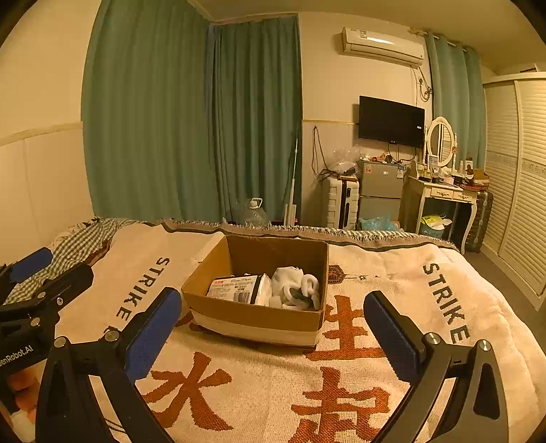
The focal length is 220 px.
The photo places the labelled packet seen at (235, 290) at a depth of 35 cm.
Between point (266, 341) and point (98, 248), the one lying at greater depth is point (98, 248).
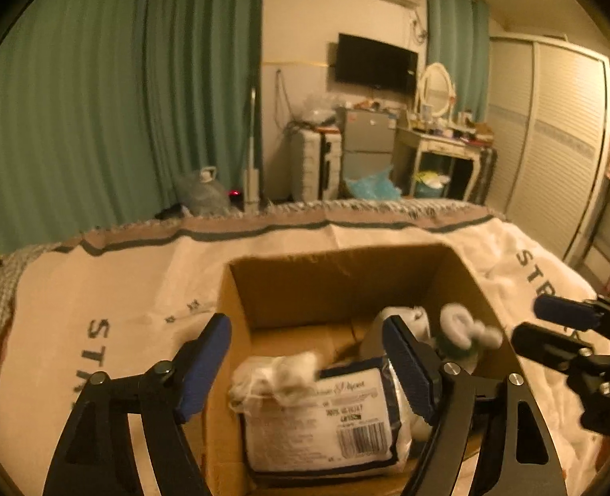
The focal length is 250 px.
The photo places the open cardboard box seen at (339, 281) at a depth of 23 cm.
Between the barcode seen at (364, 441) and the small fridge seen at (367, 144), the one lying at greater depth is the small fridge.
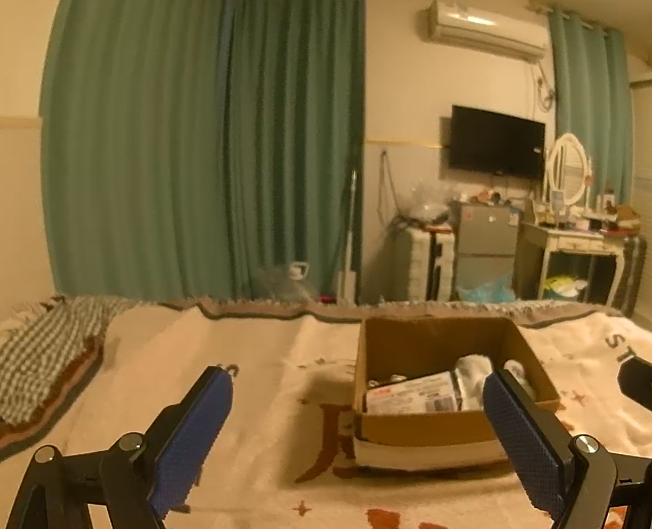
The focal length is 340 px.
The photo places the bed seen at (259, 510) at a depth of 28 cm.
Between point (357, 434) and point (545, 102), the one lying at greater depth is point (545, 102).
